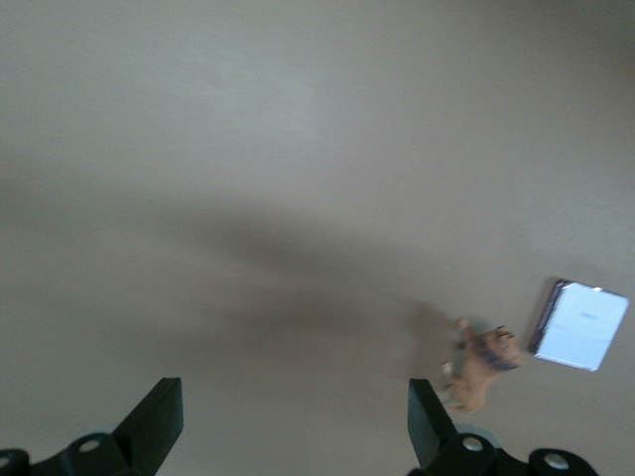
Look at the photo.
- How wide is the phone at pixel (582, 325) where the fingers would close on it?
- 8.1 centimetres
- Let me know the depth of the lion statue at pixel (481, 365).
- 34.3 centimetres
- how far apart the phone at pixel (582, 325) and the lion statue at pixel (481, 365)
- 13.6 centimetres
